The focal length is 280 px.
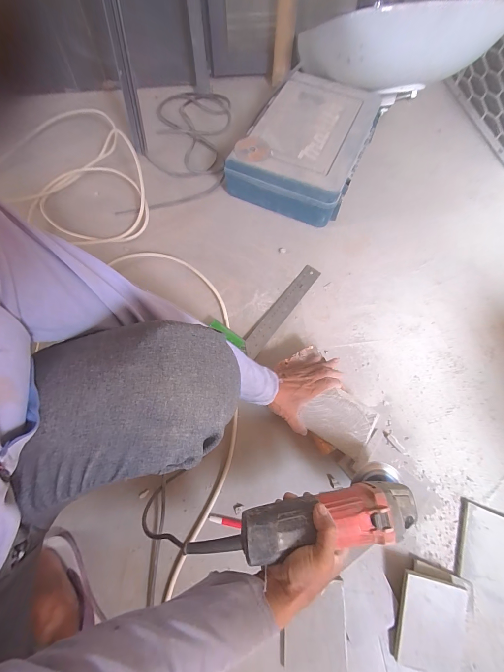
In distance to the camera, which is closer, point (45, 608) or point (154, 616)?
point (154, 616)

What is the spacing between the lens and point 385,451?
532 millimetres

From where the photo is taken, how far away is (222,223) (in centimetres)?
73.9

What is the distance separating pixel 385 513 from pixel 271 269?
0.531 metres

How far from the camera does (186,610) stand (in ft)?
0.952

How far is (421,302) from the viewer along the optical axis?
26.24 inches

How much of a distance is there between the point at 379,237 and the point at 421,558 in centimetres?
69.6

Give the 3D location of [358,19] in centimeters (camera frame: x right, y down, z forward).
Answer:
(24.4, -72.8, 62.6)

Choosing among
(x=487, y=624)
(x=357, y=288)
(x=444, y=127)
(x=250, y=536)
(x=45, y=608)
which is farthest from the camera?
(x=444, y=127)

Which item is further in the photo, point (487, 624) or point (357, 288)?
point (357, 288)

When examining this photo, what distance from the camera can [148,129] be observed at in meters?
0.848

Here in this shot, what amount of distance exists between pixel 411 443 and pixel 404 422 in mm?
39

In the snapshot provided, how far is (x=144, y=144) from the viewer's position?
0.780 metres

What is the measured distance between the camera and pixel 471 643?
431 mm

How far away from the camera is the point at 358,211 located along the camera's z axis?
2.486 feet

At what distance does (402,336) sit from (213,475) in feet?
1.655

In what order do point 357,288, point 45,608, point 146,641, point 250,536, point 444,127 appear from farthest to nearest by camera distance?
point 444,127 → point 357,288 → point 45,608 → point 250,536 → point 146,641

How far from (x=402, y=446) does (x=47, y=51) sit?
55.73 inches

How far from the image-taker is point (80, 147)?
812 millimetres

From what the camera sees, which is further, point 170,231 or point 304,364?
point 170,231

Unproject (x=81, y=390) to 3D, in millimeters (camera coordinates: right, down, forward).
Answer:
(-127, 40, 206)

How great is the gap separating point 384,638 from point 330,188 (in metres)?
0.839

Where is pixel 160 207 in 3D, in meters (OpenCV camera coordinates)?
(-0.251, -0.355, 0.755)
